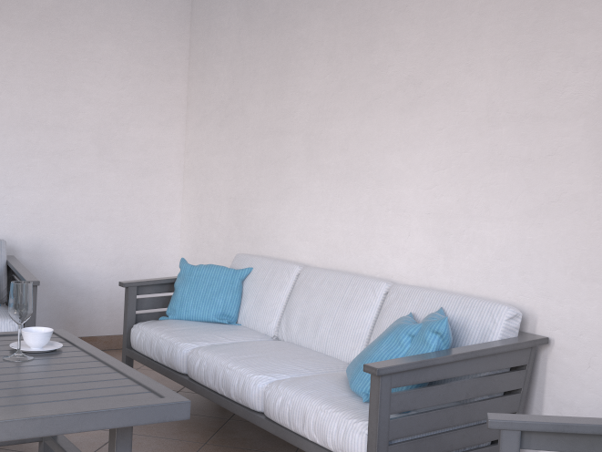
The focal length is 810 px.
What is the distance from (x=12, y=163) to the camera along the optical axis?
4.93m

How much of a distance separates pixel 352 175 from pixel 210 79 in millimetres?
1670

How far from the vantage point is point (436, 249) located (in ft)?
11.7

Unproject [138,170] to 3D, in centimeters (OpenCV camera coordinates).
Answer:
(-110, -37, 542)

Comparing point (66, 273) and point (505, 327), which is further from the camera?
point (66, 273)

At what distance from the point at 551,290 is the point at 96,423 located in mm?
1724

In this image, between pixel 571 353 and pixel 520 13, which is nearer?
pixel 571 353

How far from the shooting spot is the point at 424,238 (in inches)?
143

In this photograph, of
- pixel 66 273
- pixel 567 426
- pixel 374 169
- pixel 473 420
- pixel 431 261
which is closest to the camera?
pixel 567 426

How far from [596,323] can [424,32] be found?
148cm

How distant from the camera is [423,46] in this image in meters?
3.64

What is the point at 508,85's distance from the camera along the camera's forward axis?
3.24m

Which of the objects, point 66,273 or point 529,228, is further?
point 66,273

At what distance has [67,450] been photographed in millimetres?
3034

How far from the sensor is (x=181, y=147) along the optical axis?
5.58 m

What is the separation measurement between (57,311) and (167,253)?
846 mm

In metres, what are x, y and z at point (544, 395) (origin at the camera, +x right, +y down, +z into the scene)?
(0.90, 0.63, 3.09)

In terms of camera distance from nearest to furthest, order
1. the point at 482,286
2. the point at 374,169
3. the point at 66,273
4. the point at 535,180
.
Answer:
1. the point at 535,180
2. the point at 482,286
3. the point at 374,169
4. the point at 66,273

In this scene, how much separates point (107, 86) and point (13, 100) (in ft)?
2.06

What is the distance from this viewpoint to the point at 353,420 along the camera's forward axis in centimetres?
274

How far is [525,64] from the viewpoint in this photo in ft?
10.4

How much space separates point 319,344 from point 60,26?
2771 millimetres

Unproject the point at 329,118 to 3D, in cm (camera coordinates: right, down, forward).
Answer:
(15, -56, 421)
